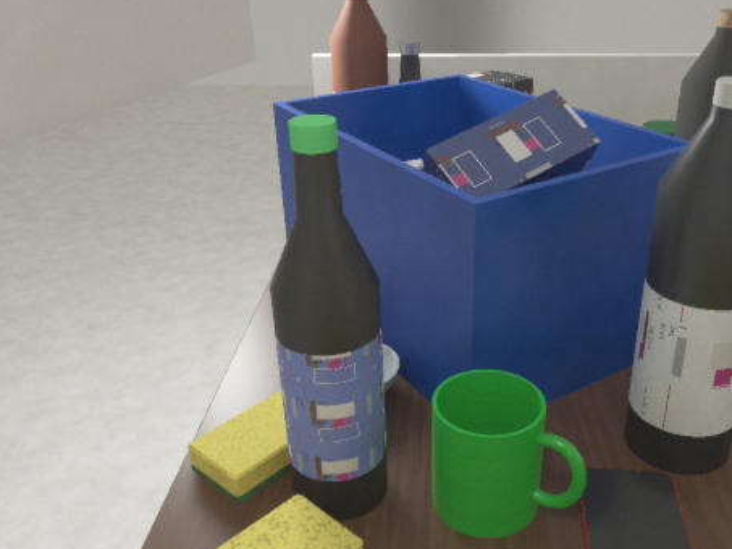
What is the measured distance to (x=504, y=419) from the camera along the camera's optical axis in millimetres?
598

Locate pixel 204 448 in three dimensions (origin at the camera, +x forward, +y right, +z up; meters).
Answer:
(0.624, -0.131, -0.141)

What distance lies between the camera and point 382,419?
567 millimetres

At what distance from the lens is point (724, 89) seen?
1.622 ft

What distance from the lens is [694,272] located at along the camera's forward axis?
52.5 cm

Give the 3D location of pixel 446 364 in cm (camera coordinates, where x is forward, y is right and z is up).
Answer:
(66.0, 7.1, -7.9)

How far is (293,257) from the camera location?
0.501 metres

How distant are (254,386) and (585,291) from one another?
12.99 inches

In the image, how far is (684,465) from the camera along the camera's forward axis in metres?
0.596

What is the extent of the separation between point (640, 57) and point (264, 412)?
2.985 feet

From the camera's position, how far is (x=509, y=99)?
880 mm

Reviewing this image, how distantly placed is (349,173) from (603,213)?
24.4cm

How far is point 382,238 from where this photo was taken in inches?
27.86

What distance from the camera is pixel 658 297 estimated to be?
0.557m

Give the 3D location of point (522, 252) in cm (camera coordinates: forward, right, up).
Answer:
(60.4, 12.7, 1.8)
